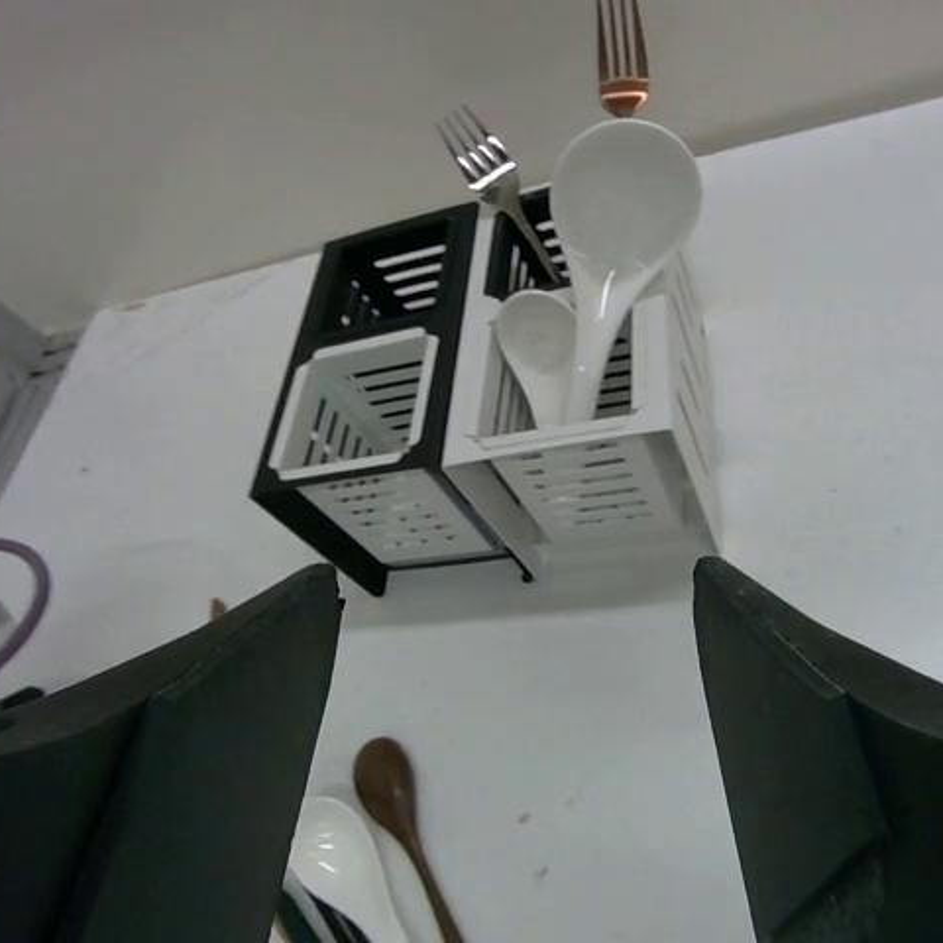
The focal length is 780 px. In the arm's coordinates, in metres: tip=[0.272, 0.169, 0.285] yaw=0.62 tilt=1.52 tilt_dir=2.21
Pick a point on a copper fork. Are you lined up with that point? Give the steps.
Copper fork: at (617, 50)
Where the gripper would land if it went straight down: (742, 848)
Gap right in the picture ≈ 0.023 m (as if seen from straight overhead; perspective puts the point's pixel left of the landing spot)
Gap up in the picture ≈ 0.342 m
Picture right, in the arm's axes = (cos(yaw), sin(yaw)) = (cos(0.62), sin(0.62)) = (0.814, 0.581)
Picture up, in the arm's axes = (-sin(yaw), cos(yaw)) = (-0.581, 0.814)
Move = gap right · picture right + gap up · picture up = 0.023 · (0.814, 0.581) + 0.342 · (-0.581, 0.814) = (-0.180, 0.292) m
New position = tip + move = (0.272, 0.169) + (-0.180, 0.292) = (0.092, 0.461) m
Length of the move = √((-0.180)² + 0.292²) = 0.343 m
Lined up (within 0.02 m)? 0.343 ≥ 0.02, so no
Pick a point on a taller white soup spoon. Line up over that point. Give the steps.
Taller white soup spoon: at (621, 197)
Where the gripper would land if it went straight down: (742, 848)
Gap right in the picture ≈ 0.015 m (as if seen from straight overhead; perspective puts the point's pixel left of the landing spot)
Gap up in the picture ≈ 0.225 m
Picture right, in the arm's axes = (cos(yaw), sin(yaw)) = (cos(0.62), sin(0.62)) = (0.814, 0.581)
Picture up, in the arm's axes = (-sin(yaw), cos(yaw)) = (-0.581, 0.814)
Move = gap right · picture right + gap up · picture up = 0.015 · (0.814, 0.581) + 0.225 · (-0.581, 0.814) = (-0.119, 0.192) m
New position = tip + move = (0.272, 0.169) + (-0.119, 0.192) = (0.153, 0.361) m
Length of the move = √((-0.119)² + 0.192²) = 0.226 m
Lined up before the move (within 0.02 m)? 0.226 ≥ 0.02, so no
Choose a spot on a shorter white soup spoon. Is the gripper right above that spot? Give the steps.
Shorter white soup spoon: at (535, 344)
Where the gripper would land if it went straight down: (742, 848)
Gap right in the picture ≈ -0.049 m
Gap up in the picture ≈ 0.215 m
Picture right, in the arm's axes = (cos(yaw), sin(yaw)) = (cos(0.62), sin(0.62)) = (0.814, 0.581)
Picture up, in the arm's axes = (-sin(yaw), cos(yaw)) = (-0.581, 0.814)
Move = gap right · picture right + gap up · picture up = -0.049 · (0.814, 0.581) + 0.215 · (-0.581, 0.814) = (-0.165, 0.147) m
New position = tip + move = (0.272, 0.169) + (-0.165, 0.147) = (0.107, 0.316) m
Length of the move = √((-0.165)² + 0.147²) = 0.221 m
Lined up (within 0.02 m)? 0.221 ≥ 0.02, so no
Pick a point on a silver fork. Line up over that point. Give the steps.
Silver fork: at (480, 148)
Where the gripper would land if it went straight down: (742, 848)
Gap right in the picture ≈ -0.063 m
Gap up in the picture ≈ 0.330 m
Picture right, in the arm's axes = (cos(yaw), sin(yaw)) = (cos(0.62), sin(0.62)) = (0.814, 0.581)
Picture up, in the arm's axes = (-sin(yaw), cos(yaw)) = (-0.581, 0.814)
Move = gap right · picture right + gap up · picture up = -0.063 · (0.814, 0.581) + 0.330 · (-0.581, 0.814) = (-0.243, 0.232) m
New position = tip + move = (0.272, 0.169) + (-0.243, 0.232) = (0.029, 0.401) m
Length of the move = √((-0.243)² + 0.232²) = 0.336 m
Lined up before the move (within 0.02 m)? 0.336 ≥ 0.02, so no
